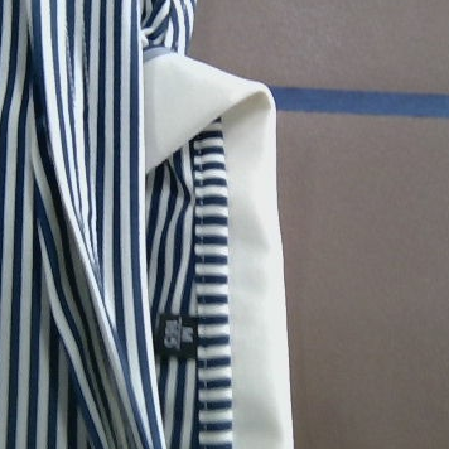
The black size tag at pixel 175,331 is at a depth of 19 cm.
